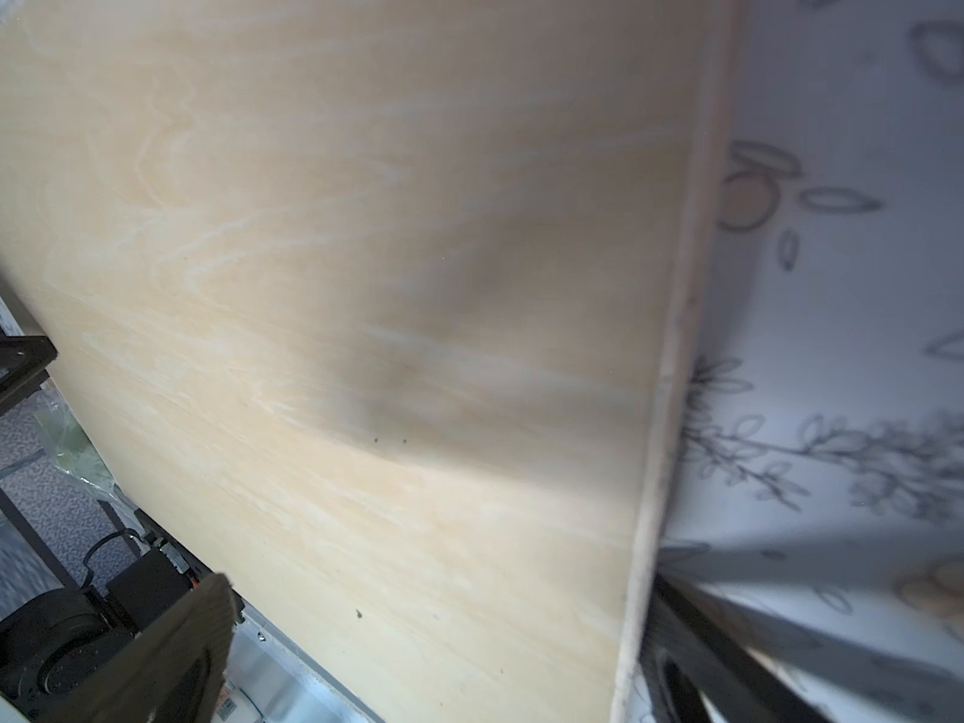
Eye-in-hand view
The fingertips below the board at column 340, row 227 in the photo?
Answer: Yes
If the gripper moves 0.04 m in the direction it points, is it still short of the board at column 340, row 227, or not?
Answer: No
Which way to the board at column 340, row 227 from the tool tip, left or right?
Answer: Left
